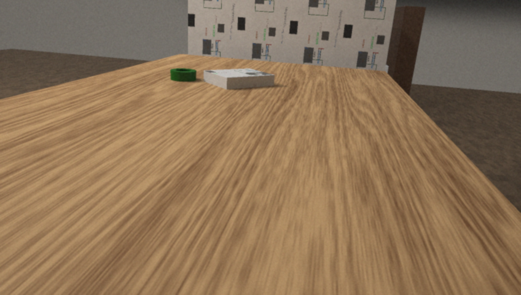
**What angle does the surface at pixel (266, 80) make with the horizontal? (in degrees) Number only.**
90

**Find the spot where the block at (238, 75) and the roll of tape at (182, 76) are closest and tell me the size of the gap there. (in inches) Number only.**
0.6

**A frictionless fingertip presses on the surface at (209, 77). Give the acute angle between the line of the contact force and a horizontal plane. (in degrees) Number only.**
0

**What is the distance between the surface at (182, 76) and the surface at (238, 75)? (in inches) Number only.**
4.5

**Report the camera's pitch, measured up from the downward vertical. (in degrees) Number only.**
71

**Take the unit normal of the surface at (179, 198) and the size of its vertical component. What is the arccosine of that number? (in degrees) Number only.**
0

